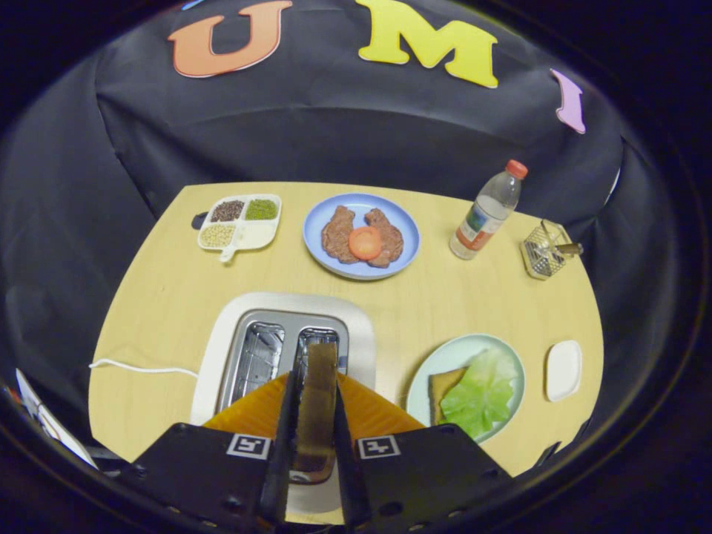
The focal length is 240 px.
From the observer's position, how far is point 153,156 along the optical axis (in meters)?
0.445

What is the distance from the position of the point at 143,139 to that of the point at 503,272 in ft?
3.408

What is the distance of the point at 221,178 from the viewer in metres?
0.577

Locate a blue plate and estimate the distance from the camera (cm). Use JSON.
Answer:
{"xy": [319, 215], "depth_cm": 43.3}

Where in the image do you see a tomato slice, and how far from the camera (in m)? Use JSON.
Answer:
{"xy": [365, 242], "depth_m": 0.395}

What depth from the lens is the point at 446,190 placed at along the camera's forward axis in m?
0.678

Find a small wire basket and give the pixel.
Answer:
(545, 251)

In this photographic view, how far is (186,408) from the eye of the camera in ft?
0.676

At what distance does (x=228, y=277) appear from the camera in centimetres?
35.2

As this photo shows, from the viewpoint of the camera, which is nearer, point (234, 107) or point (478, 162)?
point (234, 107)

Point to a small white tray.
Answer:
(563,370)

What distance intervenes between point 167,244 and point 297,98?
19.24 inches

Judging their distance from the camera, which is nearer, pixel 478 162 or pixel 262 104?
pixel 262 104

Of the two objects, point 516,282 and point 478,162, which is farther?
point 478,162

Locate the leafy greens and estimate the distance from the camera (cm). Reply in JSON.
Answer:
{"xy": [482, 393], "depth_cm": 24.2}

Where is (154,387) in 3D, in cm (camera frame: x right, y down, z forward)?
(-28.8, 20.9, 20.9)

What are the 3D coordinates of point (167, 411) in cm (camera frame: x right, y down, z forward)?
(-25.5, 24.1, 19.2)

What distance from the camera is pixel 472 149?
541 millimetres

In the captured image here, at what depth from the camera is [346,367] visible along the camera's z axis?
14.7cm

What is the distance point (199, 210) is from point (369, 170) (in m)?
0.458

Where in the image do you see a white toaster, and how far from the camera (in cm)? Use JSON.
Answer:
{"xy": [222, 348], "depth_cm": 13.9}

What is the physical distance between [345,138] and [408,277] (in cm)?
43.0

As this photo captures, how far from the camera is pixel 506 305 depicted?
390 mm
